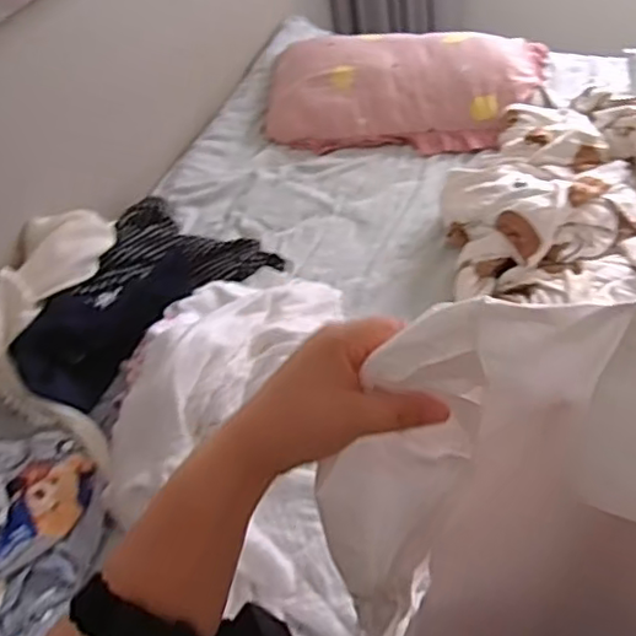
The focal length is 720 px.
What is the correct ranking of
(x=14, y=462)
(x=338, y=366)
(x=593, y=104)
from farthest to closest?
(x=593, y=104)
(x=14, y=462)
(x=338, y=366)

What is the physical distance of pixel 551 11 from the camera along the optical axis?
2.52 m

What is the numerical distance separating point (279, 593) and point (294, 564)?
0.133ft

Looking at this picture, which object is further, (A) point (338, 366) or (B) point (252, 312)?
(B) point (252, 312)

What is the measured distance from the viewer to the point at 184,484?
43.3 centimetres

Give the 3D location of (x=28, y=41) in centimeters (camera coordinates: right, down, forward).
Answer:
(-52.1, -50.5, 130.1)

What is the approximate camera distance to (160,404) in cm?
116.1

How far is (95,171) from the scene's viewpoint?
1.47 meters

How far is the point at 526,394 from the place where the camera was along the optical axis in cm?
38.6

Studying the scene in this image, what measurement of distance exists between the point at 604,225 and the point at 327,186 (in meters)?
0.61

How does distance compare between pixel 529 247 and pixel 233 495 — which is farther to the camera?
pixel 529 247

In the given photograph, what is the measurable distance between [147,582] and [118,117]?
125.9 centimetres

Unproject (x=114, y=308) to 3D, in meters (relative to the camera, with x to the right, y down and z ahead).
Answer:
(-0.350, -0.028, 1.343)

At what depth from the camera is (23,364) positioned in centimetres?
125.2

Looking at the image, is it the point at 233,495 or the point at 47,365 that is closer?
the point at 233,495

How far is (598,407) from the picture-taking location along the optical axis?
34.2cm

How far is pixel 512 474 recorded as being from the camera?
420mm

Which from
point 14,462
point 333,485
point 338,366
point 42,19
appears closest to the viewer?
point 338,366

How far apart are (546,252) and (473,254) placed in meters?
0.13

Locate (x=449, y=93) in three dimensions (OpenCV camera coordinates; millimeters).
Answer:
(314, -531, 1628)

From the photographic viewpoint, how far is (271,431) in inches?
16.99

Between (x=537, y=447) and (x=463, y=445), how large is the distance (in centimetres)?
4.3

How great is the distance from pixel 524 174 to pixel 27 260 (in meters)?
0.90
